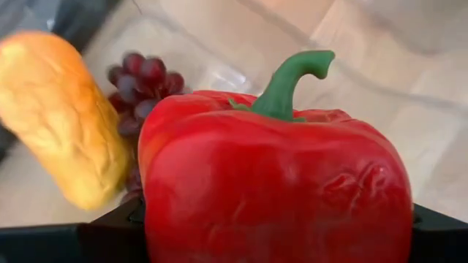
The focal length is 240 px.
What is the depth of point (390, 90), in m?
0.20
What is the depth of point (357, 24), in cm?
20.2
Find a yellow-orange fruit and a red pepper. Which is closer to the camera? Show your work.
Yellow-orange fruit: at (63, 116), depth ≈ 13.8 cm
Red pepper: at (274, 182), depth ≈ 5.5 cm
Compare the depths: 5.5 < 13.8
Closer: red pepper
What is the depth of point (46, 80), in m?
0.14
